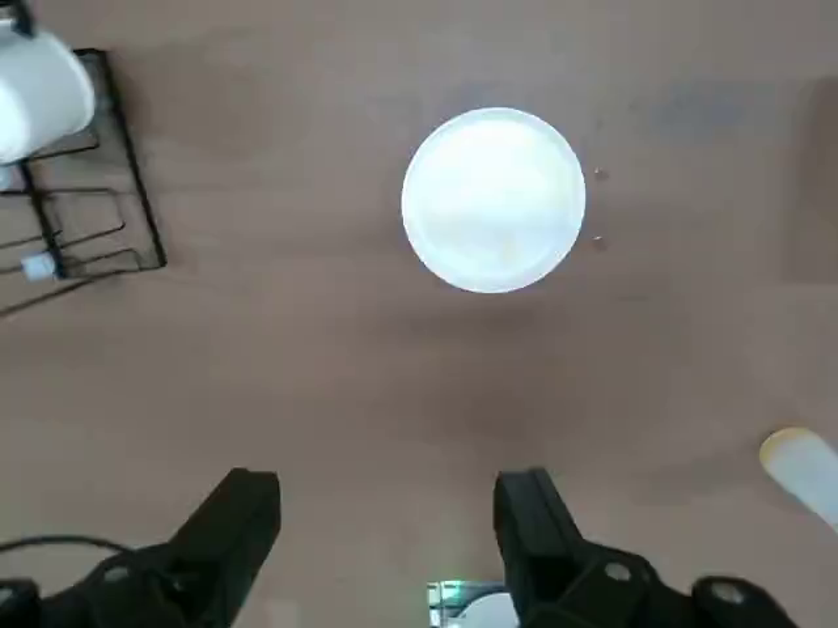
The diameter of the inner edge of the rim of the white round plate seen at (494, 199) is 0.169 m.
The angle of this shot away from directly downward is 19°.
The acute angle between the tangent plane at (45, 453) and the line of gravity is 90°.
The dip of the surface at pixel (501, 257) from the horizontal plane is 9°.
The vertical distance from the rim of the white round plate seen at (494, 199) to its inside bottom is 0.014 m.
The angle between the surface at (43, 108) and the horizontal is 83°.
